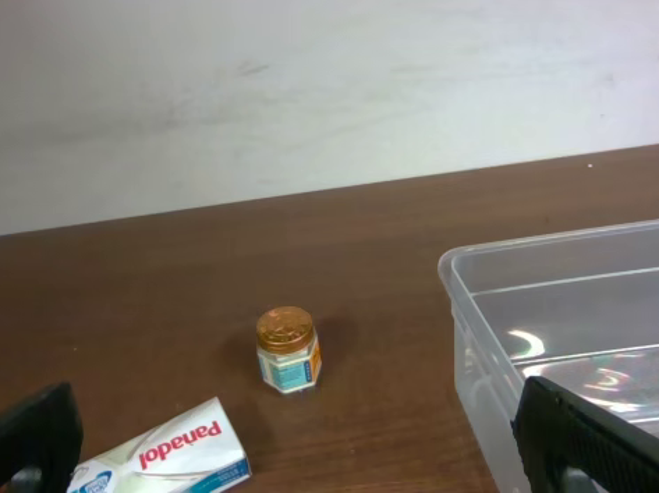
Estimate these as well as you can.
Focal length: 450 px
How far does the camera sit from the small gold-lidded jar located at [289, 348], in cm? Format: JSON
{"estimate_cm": 30.4}
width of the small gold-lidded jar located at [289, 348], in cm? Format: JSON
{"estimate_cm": 4.2}
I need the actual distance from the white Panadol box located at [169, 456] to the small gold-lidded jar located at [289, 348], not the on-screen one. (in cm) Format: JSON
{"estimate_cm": 9.7}
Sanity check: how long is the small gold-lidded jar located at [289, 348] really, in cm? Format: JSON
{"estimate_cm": 6.0}
